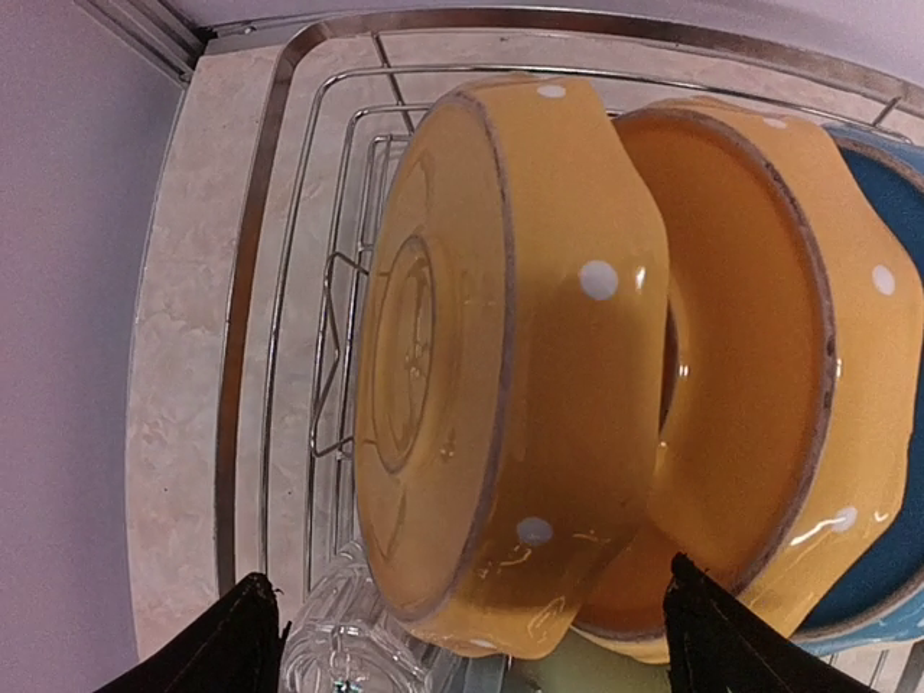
<question>quick depth q: does the rack at 370,155 need to go farther from the cam or closer to the cam to get to the blue plate at 874,605?</question>
<answer>closer</answer>
<question>Can you tell if your hand is to the left of the blue plate at 874,605?</question>
<answer>yep</answer>
<question>Does going left move the gripper toward the rack at 370,155?</question>
<answer>yep</answer>
<question>In the wrist camera image, which vertical direction is the rack at 370,155 from the blue plate at 874,605? Reply with down or up.</question>
<answer>up</answer>
